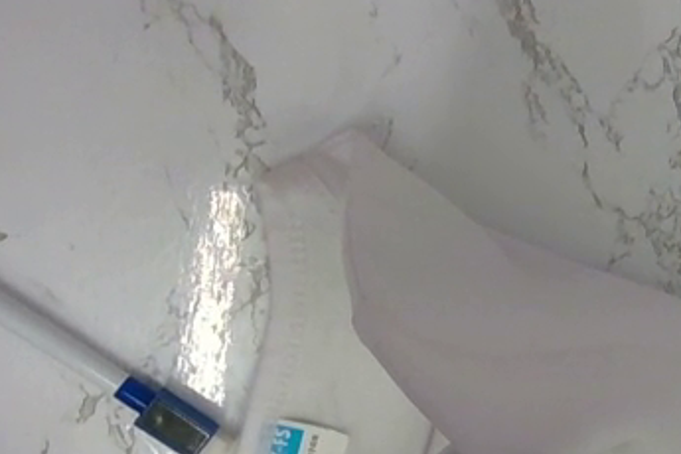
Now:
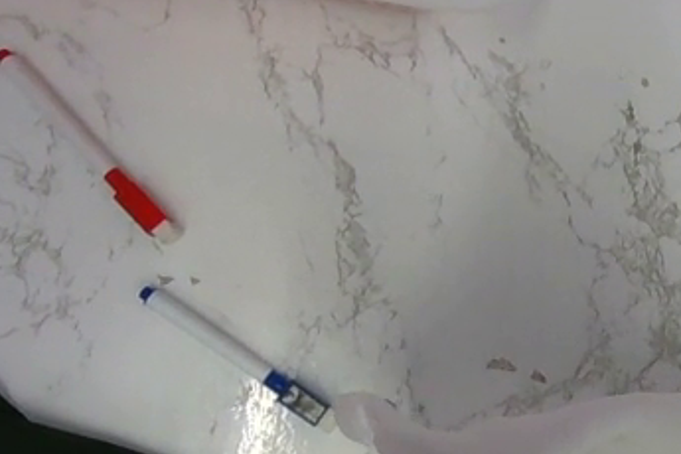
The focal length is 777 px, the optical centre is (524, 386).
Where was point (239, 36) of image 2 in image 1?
out of view
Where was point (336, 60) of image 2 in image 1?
out of view
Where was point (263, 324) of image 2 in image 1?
[112, 306]
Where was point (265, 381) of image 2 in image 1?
[118, 393]
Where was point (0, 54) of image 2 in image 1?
out of view
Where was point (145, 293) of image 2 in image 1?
out of view
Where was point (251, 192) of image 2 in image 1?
[83, 96]
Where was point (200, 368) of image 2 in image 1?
[17, 367]
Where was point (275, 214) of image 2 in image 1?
[124, 135]
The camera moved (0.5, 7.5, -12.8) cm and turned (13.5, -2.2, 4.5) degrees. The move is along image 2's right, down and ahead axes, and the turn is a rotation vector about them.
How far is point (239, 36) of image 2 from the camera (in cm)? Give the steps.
Match in image 1: out of view, so can't triangulate
Depth: about 37.6 cm
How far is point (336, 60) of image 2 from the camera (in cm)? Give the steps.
Match in image 1: out of view, so can't triangulate
Depth: about 38.5 cm
